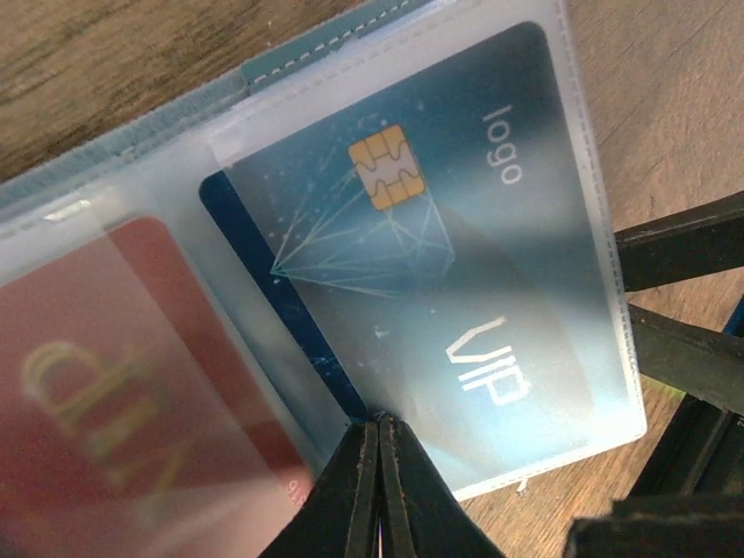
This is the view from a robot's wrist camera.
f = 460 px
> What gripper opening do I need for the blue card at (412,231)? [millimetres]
53 mm
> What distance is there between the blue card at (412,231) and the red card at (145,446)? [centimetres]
4.9 cm
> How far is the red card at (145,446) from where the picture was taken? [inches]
2.4 in
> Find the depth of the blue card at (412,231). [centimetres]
7.3 cm
